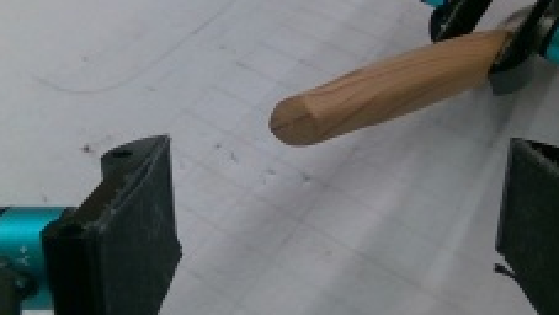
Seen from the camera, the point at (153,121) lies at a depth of 23cm.
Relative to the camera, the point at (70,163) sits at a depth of 21cm.
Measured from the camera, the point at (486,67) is 18cm away.
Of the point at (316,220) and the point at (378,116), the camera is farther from the point at (316,220).
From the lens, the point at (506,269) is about 19cm away.
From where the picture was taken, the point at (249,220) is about 20cm away.
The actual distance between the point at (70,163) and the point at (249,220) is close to 8cm.
